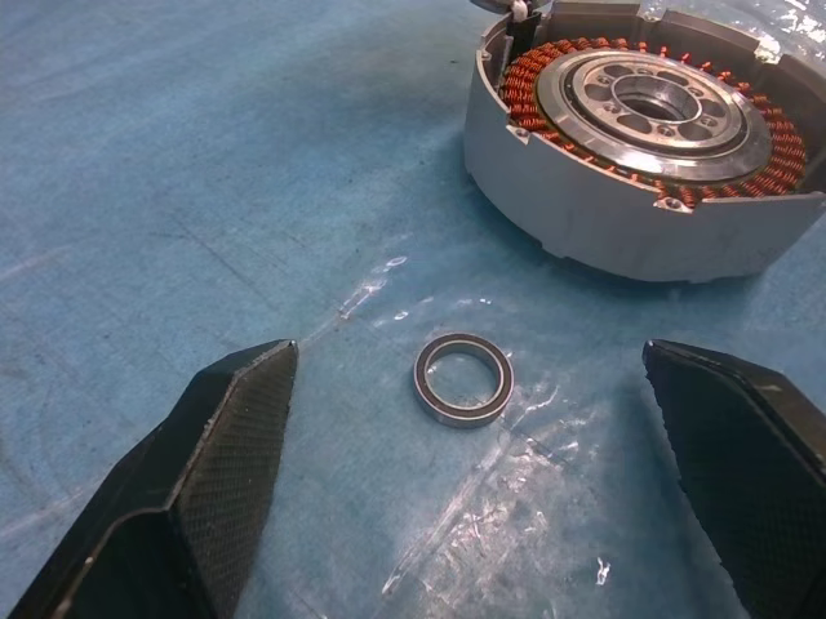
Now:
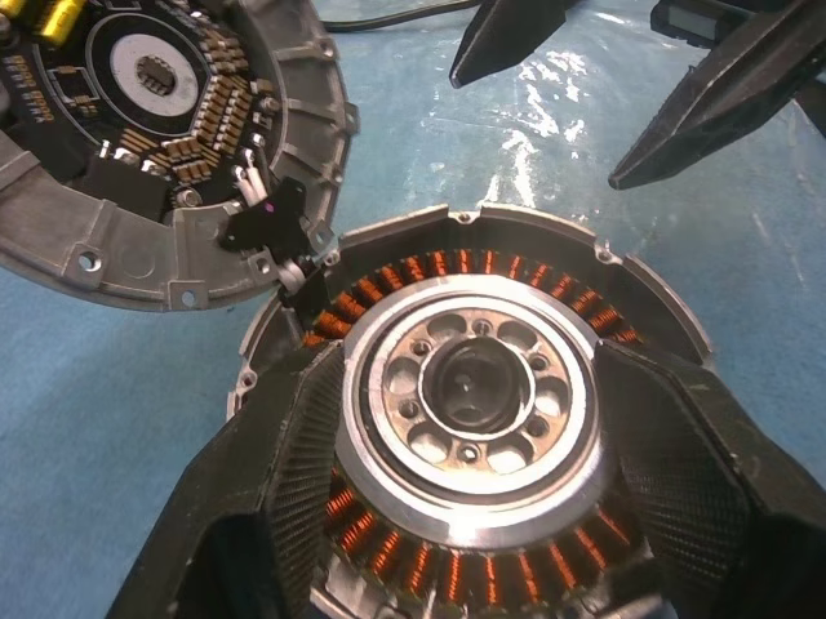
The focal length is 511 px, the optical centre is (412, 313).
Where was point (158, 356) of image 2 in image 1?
[389, 77]
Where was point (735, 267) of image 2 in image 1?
out of view
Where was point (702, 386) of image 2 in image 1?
on the gripper
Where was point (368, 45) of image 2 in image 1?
out of view
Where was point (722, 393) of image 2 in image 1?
on the gripper
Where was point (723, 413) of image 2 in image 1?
on the gripper
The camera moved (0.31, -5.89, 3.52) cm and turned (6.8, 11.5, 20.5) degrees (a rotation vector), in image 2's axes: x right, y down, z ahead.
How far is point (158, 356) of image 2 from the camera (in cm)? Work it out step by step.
Same point in image 1: (389, 77)
Lens distortion: small
Without the rotation = (389, 77) rotated by (-6.8, -11.5, -20.5) degrees = (218, 178)
Disparity in y = 178 - 356 = -178 px
Pixels from centre = 178 - 313 = -135 px
Depth = (focal length * move down - pixels from centre * move ahead) / disparity = (511 * (-5.89) - (-135) * 3.52) / (-178) = (-3009.79 - (-475.2)) / (-178) = -2534.59 / (-178) = 14.2 cm
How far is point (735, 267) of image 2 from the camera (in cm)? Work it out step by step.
Same point in image 1: out of view, so can't triangulate
Depth by eye ~ 16.9 cm
